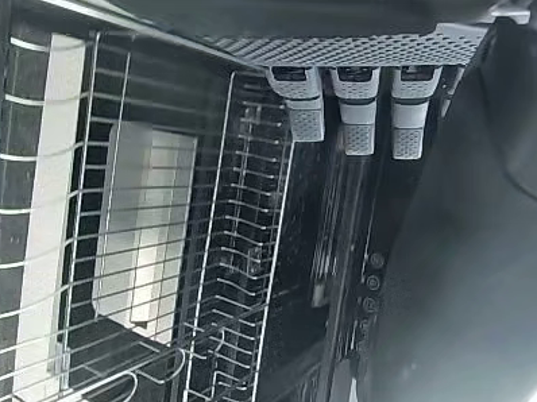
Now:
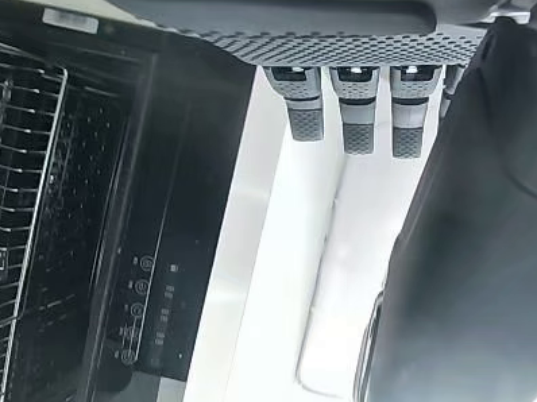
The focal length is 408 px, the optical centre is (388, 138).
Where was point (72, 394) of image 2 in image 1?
[314, 380]
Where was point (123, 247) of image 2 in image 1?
[356, 244]
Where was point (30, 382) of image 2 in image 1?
[280, 364]
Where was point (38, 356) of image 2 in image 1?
[287, 341]
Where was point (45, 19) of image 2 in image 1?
hidden
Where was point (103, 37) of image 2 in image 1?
hidden
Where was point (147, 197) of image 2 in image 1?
[372, 201]
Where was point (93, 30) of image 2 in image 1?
hidden
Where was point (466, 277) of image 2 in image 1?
on the gripper
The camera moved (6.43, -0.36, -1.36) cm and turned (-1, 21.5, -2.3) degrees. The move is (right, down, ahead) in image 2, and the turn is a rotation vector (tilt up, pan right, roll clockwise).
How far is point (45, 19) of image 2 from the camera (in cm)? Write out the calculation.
In image 1: hidden, so can't triangulate
Depth ~ 39.6 cm
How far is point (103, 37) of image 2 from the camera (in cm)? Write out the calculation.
In image 1: hidden, so can't triangulate
Depth ~ 39.9 cm
